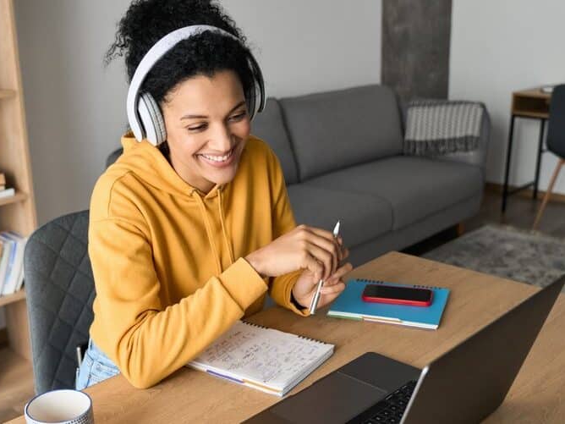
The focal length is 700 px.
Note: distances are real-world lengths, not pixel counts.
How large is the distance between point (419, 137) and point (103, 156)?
185 cm

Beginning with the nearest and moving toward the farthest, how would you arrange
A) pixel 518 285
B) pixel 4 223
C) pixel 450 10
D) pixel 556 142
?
pixel 518 285 → pixel 4 223 → pixel 556 142 → pixel 450 10

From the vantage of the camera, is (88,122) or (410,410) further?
(88,122)

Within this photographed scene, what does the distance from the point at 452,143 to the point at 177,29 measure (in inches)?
115

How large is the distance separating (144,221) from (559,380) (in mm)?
718

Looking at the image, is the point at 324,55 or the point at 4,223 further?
the point at 324,55

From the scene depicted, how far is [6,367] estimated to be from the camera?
2.58 metres

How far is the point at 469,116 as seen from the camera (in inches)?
151

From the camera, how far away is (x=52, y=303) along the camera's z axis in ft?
4.32

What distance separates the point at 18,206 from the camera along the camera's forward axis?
2.43 metres

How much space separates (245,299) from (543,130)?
142 inches

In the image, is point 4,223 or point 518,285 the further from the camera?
point 4,223

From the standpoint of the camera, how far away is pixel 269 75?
12.2 ft

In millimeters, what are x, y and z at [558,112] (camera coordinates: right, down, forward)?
(1436, -515, 3684)

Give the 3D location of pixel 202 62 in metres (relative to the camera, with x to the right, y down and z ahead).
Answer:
(-0.13, -0.25, 1.16)

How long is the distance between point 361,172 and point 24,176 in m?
1.86

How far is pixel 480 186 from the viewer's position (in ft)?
12.8

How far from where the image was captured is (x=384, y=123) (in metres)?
3.99

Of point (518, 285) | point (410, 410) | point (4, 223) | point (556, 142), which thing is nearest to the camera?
point (410, 410)

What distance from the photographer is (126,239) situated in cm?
116

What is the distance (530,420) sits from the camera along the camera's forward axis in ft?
3.30

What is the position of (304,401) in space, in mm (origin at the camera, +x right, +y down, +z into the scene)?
(32, 274, 1019)

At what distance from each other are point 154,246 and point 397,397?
48cm
